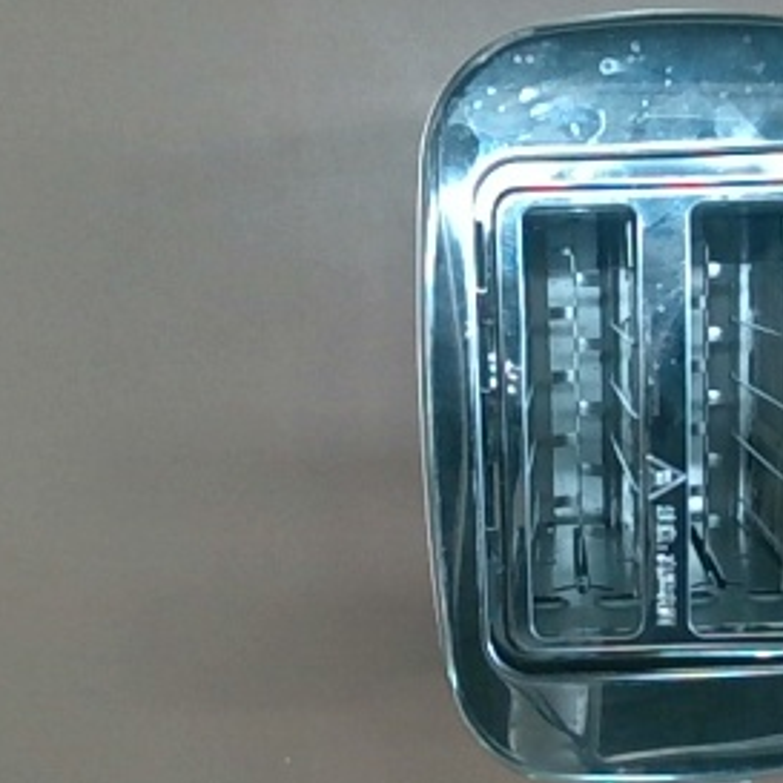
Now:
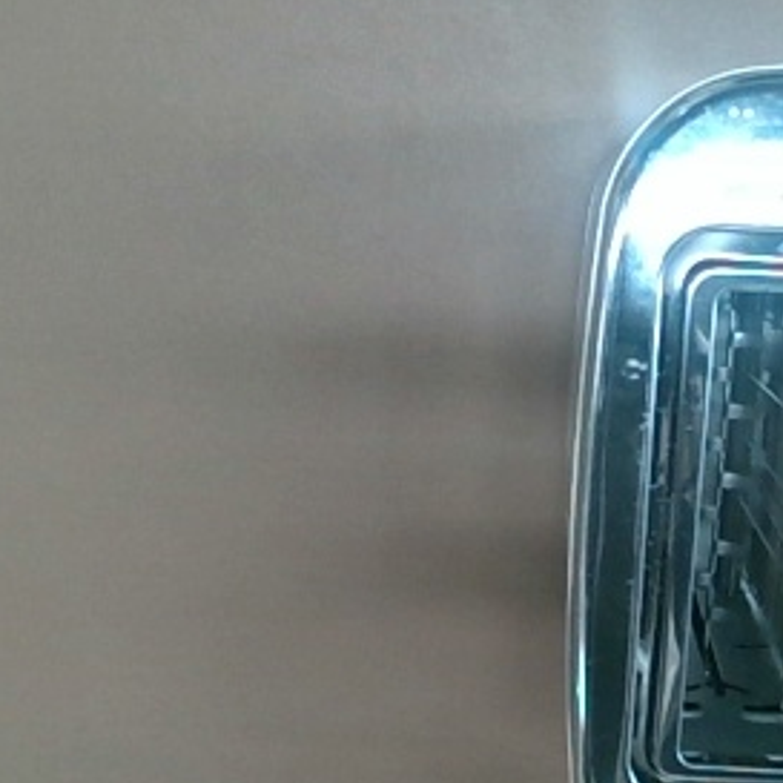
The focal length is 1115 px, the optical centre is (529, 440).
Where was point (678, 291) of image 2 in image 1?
[489, 215]
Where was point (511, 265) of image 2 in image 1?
[395, 248]
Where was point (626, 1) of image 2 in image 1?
[476, 6]
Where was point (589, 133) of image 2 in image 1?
hidden
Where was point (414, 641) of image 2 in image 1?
[336, 603]
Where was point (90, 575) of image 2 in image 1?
[33, 564]
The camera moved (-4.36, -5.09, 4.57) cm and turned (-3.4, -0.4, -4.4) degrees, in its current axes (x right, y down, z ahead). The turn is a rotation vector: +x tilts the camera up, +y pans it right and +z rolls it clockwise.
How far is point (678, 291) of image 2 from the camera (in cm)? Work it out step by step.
Match in image 1: (489, 215)
Lens distortion: small
Corrected for the turn = (489, 215) rotated by (3.4, 0.4, 4.4) degrees = (516, 143)
Parallax in x = 516 - 678 = -162 px
Pixels from centre = 516 - 529 = -13 px
Depth = (focal length · move right - pixels from centre · move ahead) / parallax = (1115 · (-4.36) - (-13) · 4.57) / (-162) = (-4861.4 - (-59.41)) / (-162) = -4801.99 / (-162) = 29.6 cm
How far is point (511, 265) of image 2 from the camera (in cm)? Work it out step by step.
Match in image 1: (395, 248)
Lens distortion: small
Corrected for the turn = (395, 248) rotated by (3.4, 0.4, 4.4) degrees = (419, 170)
Parallax in y = 170 - 265 = -95 px
Pixels from centre = 170 - 440 = -270 px
Depth = (focal length · move down - pixels from centre · move ahead) / parallax = (1115 · (-5.09) - (-270) · 4.57) / (-95) = (-5675.35 - (-1233.9)) / (-95) = -4441.45 / (-95) = 46.8 cm
